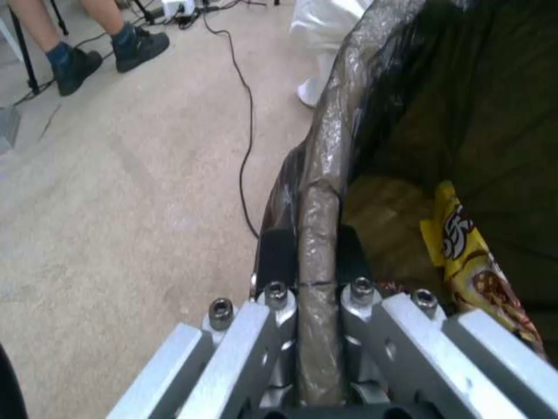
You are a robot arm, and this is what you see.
Between the surface at <208, 125> and the surface at <106, 230>, the one closer to the camera is the surface at <106, 230>.
The depth of the surface at <121, 348> is 617 millimetres.
In camera coordinates, the surface at <190, 103> has a depth of 1120 millimetres.
The surface at <88, 123> and the surface at <119, 272> differ in depth, and the closer of them is the surface at <119, 272>.
distance from the surface at <56, 136> to the surface at <119, 272> is roughly 730 millimetres
The surface at <56, 136> sits 1140 millimetres from the camera.
The surface at <106, 230> and the surface at <88, 123> sit about 541 millimetres from each other.
